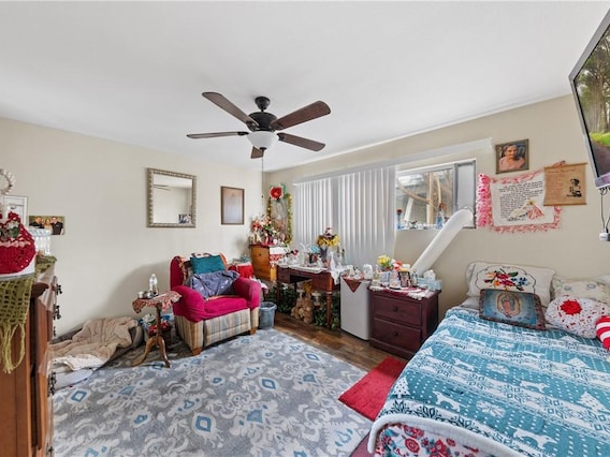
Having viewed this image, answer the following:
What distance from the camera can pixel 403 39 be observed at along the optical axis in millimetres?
1495

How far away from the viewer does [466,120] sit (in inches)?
105

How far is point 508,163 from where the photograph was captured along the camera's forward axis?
8.11ft

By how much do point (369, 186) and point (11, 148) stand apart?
3.99m

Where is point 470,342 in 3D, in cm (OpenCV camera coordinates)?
(112, 78, 175)

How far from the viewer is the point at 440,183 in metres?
2.98

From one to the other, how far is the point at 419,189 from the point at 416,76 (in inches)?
60.6

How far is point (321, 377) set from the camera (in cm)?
225

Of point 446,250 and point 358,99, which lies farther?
point 446,250

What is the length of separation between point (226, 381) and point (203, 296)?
1083 millimetres

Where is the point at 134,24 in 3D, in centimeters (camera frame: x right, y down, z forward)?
(-92, -110, 131)

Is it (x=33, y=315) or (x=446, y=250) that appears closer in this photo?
(x=33, y=315)

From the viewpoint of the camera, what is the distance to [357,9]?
1.28 m

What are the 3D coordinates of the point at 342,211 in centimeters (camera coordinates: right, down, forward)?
(54, -25, 378)

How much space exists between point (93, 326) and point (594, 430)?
3.92 m

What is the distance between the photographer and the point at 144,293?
252 centimetres

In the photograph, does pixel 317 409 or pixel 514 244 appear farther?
pixel 514 244

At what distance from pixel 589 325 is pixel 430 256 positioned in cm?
118

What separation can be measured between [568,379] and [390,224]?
2076mm

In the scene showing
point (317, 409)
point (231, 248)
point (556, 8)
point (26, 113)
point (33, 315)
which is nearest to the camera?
point (33, 315)

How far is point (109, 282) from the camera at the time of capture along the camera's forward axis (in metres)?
3.00

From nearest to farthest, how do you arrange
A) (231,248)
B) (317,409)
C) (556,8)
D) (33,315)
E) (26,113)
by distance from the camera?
(33,315) < (556,8) < (317,409) < (26,113) < (231,248)

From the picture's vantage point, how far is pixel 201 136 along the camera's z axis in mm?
2057
